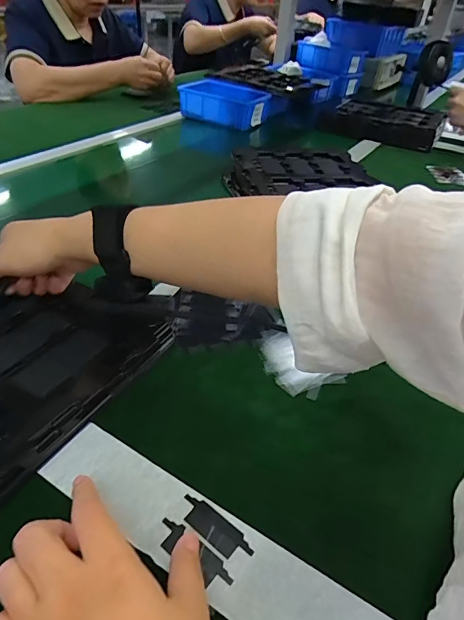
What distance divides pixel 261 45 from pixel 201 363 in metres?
1.83

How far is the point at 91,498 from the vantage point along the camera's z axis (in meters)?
0.24

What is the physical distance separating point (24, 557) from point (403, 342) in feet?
0.75

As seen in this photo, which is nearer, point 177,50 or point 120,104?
point 120,104

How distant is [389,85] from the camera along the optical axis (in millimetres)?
1598

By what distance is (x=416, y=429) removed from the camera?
1.049 feet

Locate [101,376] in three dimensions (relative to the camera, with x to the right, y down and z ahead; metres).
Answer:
(-0.108, 0.055, 0.343)

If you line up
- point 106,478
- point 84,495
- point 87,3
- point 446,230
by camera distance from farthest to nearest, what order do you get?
1. point 87,3
2. point 106,478
3. point 84,495
4. point 446,230

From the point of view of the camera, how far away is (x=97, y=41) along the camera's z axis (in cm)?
125.2

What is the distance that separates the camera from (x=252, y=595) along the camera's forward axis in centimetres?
24.1

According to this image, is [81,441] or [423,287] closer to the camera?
[423,287]

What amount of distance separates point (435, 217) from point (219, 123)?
87.9 cm

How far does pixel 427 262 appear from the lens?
0.672 feet

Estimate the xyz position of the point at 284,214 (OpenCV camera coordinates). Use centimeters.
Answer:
(3.3, -5.9, 26.1)

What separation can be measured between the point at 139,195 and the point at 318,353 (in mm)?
1221

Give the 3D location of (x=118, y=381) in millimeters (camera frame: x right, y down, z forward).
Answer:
(-94, 59, 345)

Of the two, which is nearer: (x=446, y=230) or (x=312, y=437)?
(x=446, y=230)

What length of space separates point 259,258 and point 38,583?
21.4 centimetres

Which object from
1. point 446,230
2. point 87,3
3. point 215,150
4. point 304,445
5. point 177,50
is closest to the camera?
point 446,230

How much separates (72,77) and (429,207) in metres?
1.10

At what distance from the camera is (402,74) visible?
1606 mm

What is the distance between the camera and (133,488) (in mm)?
285

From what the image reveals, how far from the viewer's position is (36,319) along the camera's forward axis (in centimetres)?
40.1
